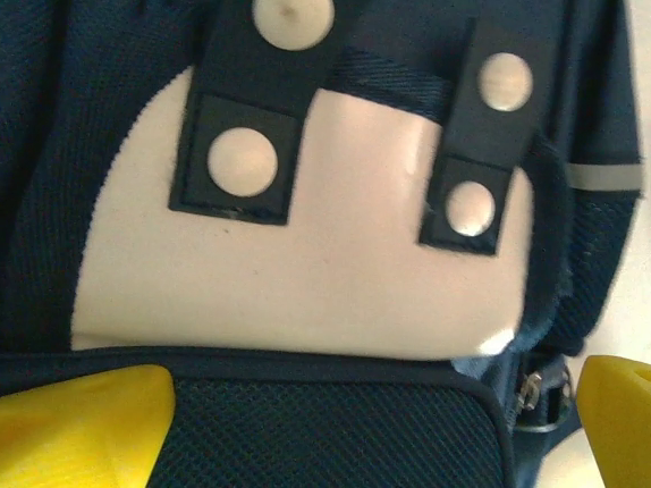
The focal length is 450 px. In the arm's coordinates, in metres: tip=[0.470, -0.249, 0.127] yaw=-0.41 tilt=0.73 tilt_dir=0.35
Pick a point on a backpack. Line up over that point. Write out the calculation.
Backpack: pixel (326, 181)
Where the gripper would land: (343, 364)
Error right in the image ≈ -0.003 m
Error up in the image ≈ 0.042 m
Image right, in the arm's axes = (cos(yaw), sin(yaw)) = (cos(-0.41), sin(-0.41)) = (0.917, -0.399)
Image up, in the arm's axes = (-sin(yaw), cos(yaw)) = (0.399, 0.917)
Move = error right × image right + error up × image up = -0.003 × (0.917, -0.399) + 0.042 × (0.399, 0.917) = (0.014, 0.040) m
New position = tip + move = (0.470, -0.249) + (0.014, 0.040) = (0.484, -0.209) m
Distance to move = √(0.014² + 0.040²) = 0.042 m
Lined up before moving (within 0.02 m)? 0.042 ≥ 0.02, so no
